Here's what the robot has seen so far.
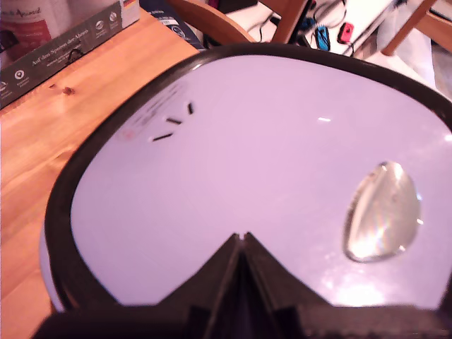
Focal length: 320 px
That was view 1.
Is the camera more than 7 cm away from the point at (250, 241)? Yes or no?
Yes.
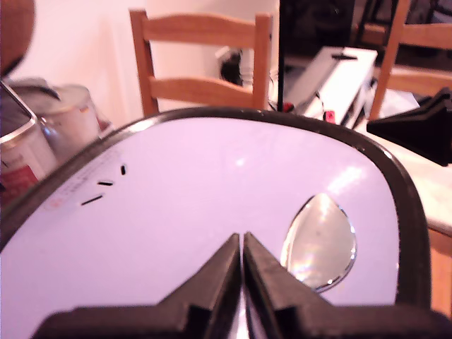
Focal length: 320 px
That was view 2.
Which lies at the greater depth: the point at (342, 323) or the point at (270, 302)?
point at (270, 302)
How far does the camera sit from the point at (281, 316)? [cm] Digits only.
6.8
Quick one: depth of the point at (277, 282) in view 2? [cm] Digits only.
8.9
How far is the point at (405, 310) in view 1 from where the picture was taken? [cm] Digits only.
5.5
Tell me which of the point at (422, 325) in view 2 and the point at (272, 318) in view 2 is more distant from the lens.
point at (272, 318) in view 2
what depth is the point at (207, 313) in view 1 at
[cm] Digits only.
7.1
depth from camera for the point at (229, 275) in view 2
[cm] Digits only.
9.8
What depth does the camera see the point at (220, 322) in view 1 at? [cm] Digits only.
8.3
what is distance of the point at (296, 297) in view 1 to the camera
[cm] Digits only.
8.1
